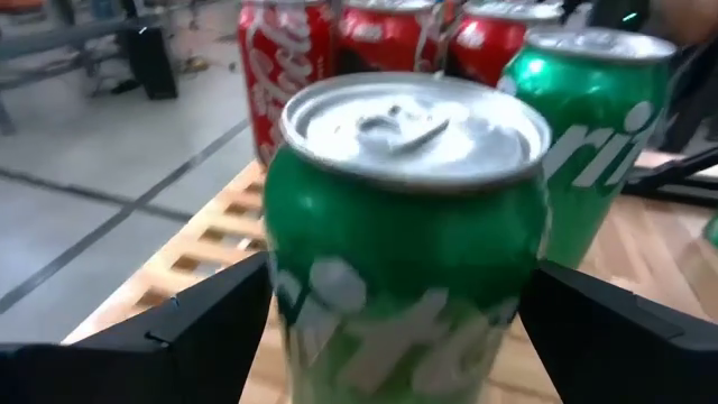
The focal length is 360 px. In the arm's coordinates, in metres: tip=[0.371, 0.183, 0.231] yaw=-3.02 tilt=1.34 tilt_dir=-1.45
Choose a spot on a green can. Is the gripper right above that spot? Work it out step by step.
Green can: at (405, 189)
Where the gripper would land: (394, 268)
Offset right in the image: about -0.002 m
Offset up in the image: about -0.024 m, after correcting for the viewing angle (in raw pixels, the point is above the landing spot)
Image right, in the arm's axes = (cos(yaw), sin(yaw)) = (cos(-3.02), sin(-3.02)) = (-0.993, -0.121)
Image up, in the arm's axes = (-sin(yaw), cos(yaw)) = (0.121, -0.993)
Move = offset right * image right + offset up * image up = -0.002 * (-0.993, -0.121) + (-0.024) * (0.121, -0.993) = (-0.001, 0.024) m
New position = tip + move = (0.371, 0.183) + (-0.001, 0.024) = (0.370, 0.207) m
Distance to move = sqrt((-0.001)^2 + 0.024^2) = 0.024 m
Lined up (within 0.02 m)? 0.024 >= 0.02, so no
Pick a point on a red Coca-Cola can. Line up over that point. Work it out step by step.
Red Coca-Cola can: at (387, 38)
Where the gripper would land: (394, 268)
Offset right in the image: about 0.003 m
Offset up in the image: about 0.144 m
Image right, in the arm's axes = (cos(yaw), sin(yaw)) = (cos(-3.02), sin(-3.02)) = (-0.993, -0.121)
Image up, in the arm's axes = (-sin(yaw), cos(yaw)) = (0.121, -0.993)
Move = offset right * image right + offset up * image up = 0.003 * (-0.993, -0.121) + 0.144 * (0.121, -0.993) = (0.014, -0.143) m
New position = tip + move = (0.371, 0.183) + (0.014, -0.143) = (0.385, 0.040) m
Distance to move = sqrt(0.014^2 + (-0.143)^2) = 0.144 m
Already lined up (within 0.02 m)? 0.144 >= 0.02, so no
